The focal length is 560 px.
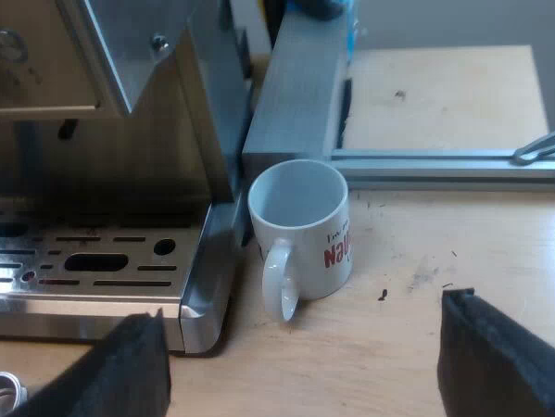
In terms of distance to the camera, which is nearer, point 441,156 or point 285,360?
point 285,360

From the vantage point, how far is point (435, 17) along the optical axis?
0.900 m

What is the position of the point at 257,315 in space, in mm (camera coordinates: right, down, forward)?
(-18, 94, 493)

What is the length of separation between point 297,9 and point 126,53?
1.431ft

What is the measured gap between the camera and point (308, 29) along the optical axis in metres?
0.667

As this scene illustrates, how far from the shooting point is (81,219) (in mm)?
529

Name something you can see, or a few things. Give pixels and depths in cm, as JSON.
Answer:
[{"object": "white mug", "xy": [297, 231], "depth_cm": 43.2}, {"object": "thinner rail", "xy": [447, 161], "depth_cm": 54.9}]

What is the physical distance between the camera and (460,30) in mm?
908

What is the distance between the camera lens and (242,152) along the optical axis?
1.713ft

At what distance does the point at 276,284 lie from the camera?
425mm

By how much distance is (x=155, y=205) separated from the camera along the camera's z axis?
0.526 m

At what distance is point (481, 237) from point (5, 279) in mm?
420

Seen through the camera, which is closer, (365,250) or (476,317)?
(476,317)

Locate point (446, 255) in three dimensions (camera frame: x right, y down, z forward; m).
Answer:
(0.152, 0.042, 0.508)

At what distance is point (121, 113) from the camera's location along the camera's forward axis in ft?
1.066

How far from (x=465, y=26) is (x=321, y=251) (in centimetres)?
61.3

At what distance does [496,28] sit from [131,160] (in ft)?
2.168

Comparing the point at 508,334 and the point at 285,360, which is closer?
the point at 508,334
